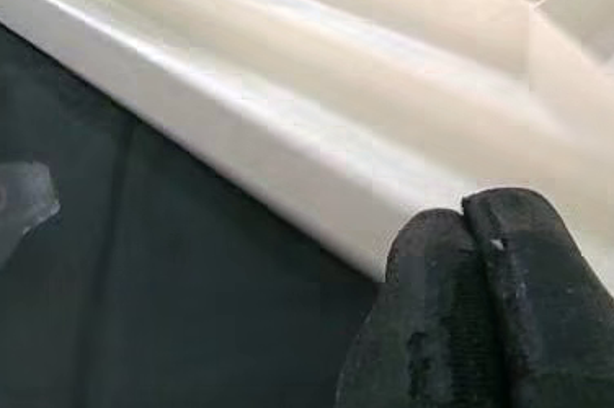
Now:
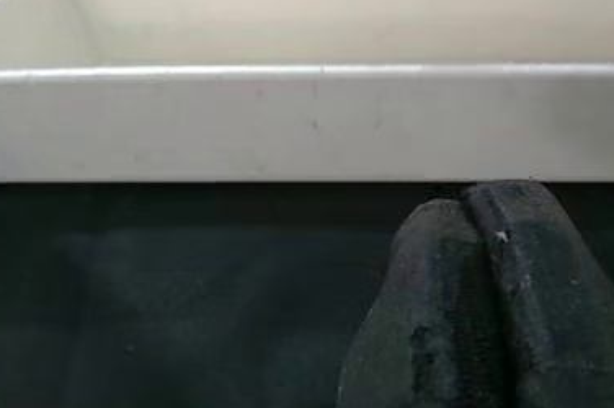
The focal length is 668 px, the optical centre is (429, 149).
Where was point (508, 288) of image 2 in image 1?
on the gripper
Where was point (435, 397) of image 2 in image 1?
on the gripper
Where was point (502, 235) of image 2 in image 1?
on the gripper
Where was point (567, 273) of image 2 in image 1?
on the gripper
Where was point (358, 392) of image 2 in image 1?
on the gripper
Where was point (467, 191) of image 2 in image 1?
on the gripper
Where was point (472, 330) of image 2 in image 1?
on the gripper
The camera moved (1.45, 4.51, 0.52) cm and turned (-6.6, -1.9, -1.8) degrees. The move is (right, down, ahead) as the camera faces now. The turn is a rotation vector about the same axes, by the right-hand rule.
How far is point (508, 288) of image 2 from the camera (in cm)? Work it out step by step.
In image 1: it moves with the camera, so can't triangulate
Depth by eye ≈ 6.9 cm
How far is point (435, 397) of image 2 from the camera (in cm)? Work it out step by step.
In image 1: it moves with the camera, so can't triangulate
Depth by eye ≈ 5.8 cm
